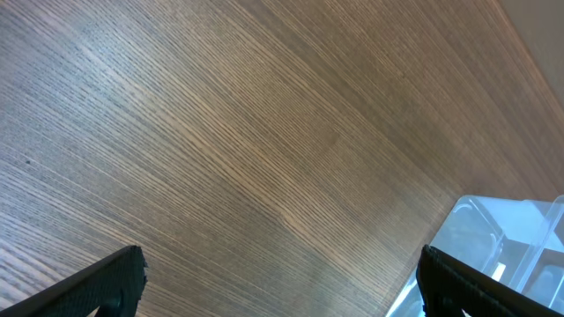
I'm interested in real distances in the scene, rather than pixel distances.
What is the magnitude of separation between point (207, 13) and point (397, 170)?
0.23 m

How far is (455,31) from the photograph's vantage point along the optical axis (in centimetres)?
32.6

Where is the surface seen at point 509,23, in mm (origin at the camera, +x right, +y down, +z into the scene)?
(291, -174, 362)

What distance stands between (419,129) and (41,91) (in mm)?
335

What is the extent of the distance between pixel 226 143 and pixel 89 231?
4.59 inches

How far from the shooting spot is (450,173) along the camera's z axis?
33.3cm

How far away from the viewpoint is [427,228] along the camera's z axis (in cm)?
32.3

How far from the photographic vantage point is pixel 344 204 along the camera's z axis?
0.28m

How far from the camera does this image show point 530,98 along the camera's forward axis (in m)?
0.38

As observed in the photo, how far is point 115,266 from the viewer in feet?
0.26

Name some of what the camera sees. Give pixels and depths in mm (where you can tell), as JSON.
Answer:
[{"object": "clear plastic box", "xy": [493, 233]}, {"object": "brown wooden counter", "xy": [263, 132], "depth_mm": 247}]

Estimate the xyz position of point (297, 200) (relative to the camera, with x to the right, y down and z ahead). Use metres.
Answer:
(0.014, 0.037, 0.261)

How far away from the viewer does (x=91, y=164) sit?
20.1cm

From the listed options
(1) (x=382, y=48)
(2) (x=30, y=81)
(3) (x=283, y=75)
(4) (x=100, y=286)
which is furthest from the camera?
(1) (x=382, y=48)

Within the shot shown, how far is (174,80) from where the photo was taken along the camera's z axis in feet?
0.72

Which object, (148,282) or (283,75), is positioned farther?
(283,75)

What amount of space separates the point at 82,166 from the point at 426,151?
323mm

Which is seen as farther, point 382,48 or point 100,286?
point 382,48
